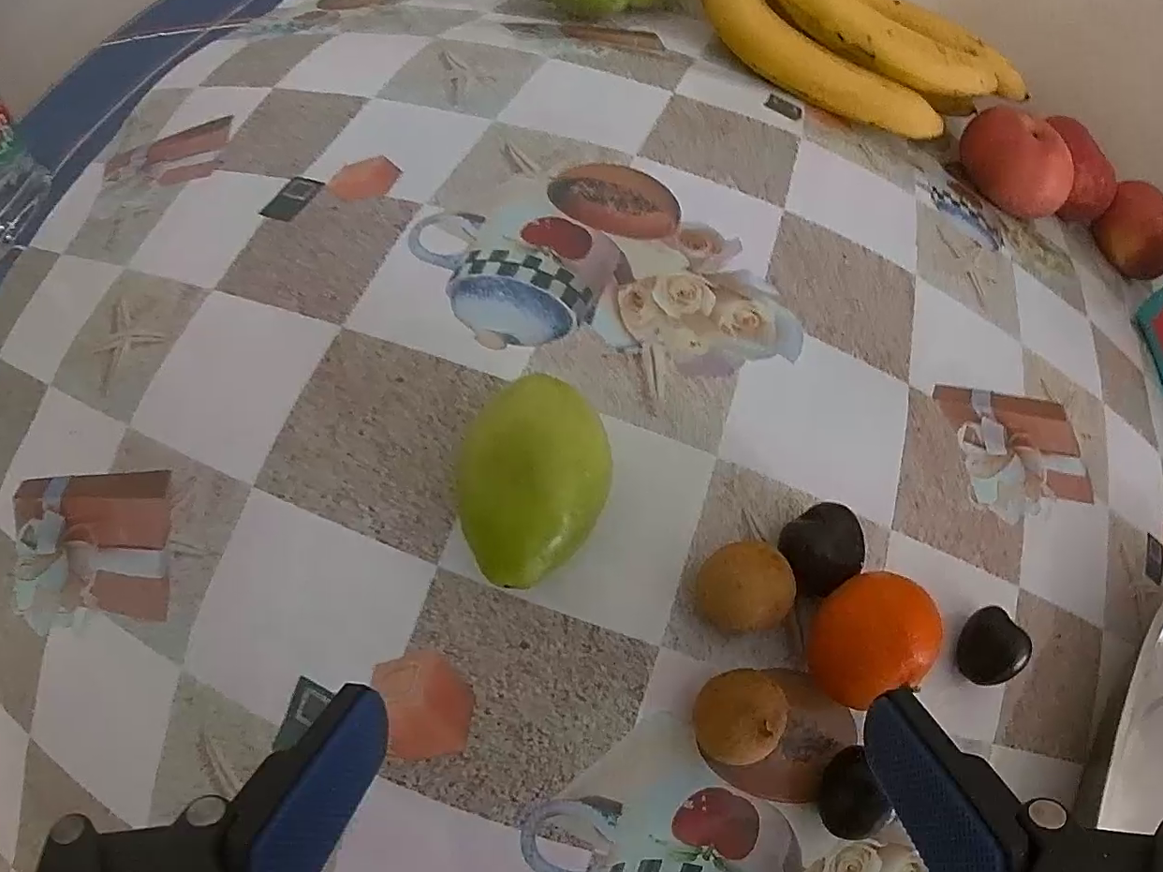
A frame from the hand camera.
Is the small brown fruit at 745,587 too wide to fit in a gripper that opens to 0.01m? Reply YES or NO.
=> YES
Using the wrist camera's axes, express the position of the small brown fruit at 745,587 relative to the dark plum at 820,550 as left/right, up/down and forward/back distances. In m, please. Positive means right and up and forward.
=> (-0.023, -0.009, -0.008)
